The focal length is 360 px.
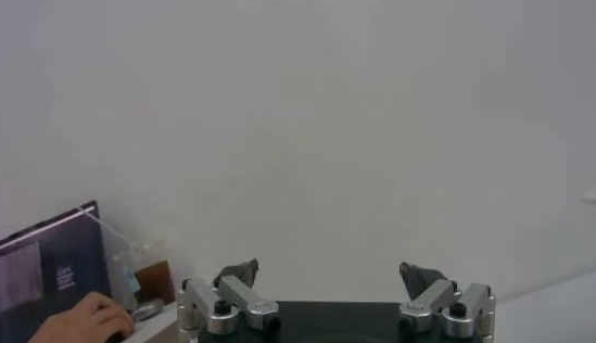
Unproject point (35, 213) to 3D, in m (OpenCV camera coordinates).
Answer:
(-0.582, 0.093, 0.816)

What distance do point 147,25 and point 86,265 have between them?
0.500m

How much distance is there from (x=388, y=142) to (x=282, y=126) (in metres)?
0.198

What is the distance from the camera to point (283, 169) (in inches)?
26.88

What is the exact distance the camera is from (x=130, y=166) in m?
0.758

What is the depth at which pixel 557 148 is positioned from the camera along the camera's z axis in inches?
22.64

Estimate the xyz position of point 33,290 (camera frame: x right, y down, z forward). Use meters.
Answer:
(-0.544, 0.245, 0.752)

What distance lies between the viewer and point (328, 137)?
0.660 m

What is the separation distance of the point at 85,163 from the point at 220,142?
1.030ft

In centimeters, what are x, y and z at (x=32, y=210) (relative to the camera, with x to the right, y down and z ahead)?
(-59.0, 8.6, 81.7)

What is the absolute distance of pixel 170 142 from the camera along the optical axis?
73.5 cm

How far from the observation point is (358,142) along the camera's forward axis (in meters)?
0.648

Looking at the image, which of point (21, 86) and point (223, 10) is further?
point (21, 86)

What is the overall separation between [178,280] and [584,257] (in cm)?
75.6

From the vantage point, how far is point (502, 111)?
592 mm

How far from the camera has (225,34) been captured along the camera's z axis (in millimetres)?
697

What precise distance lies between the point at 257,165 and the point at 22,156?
1.789ft

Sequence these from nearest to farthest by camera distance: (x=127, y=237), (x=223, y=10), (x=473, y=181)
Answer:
1. (x=473, y=181)
2. (x=223, y=10)
3. (x=127, y=237)

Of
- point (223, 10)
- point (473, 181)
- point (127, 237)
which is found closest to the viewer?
point (473, 181)

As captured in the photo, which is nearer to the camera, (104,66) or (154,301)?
(154,301)

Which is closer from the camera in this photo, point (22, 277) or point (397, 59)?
point (397, 59)

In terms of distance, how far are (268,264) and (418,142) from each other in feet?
1.198

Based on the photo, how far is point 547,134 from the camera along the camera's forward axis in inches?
22.75
